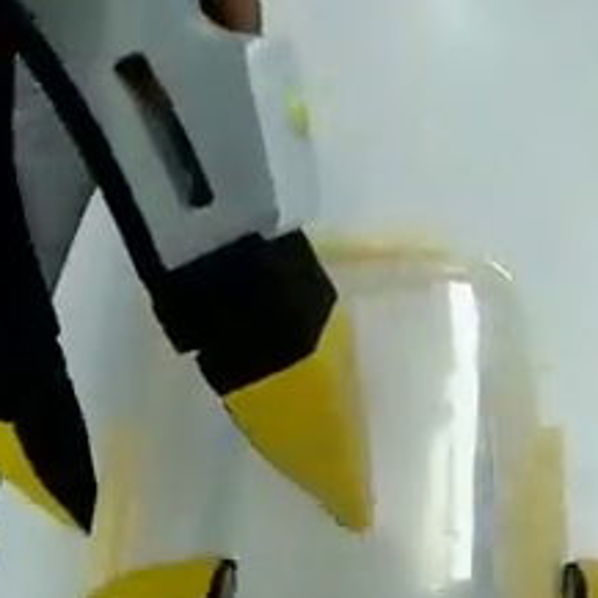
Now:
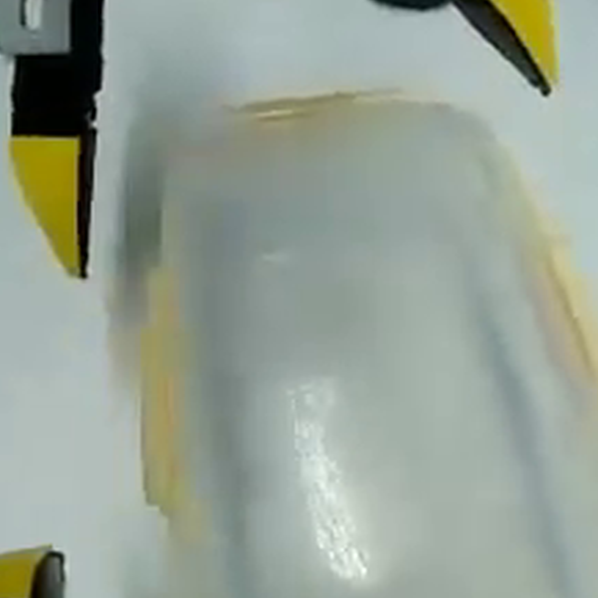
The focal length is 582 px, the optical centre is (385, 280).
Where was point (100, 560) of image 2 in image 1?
hidden
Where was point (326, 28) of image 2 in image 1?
out of view
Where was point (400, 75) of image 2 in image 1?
out of view
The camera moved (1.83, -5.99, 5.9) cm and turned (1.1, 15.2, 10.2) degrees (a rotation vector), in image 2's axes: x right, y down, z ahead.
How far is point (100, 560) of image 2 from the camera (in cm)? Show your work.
Match in image 1: hidden, so can't triangulate
Depth by eye: about 16.7 cm
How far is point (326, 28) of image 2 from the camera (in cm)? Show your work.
Match in image 1: out of view, so can't triangulate
Depth by eye: about 33.3 cm
